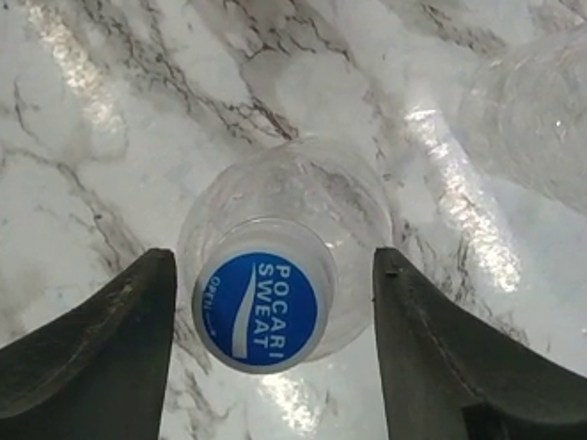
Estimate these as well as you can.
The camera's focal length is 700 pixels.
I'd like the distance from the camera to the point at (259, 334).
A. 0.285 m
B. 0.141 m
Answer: B
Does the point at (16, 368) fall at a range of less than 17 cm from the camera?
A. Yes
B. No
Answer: A
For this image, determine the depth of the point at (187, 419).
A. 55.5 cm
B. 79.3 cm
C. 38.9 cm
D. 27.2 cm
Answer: C
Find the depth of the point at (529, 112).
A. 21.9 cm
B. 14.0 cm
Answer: A
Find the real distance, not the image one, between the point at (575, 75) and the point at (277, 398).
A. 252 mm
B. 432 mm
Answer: A
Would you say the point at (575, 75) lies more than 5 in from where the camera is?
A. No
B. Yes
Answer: B
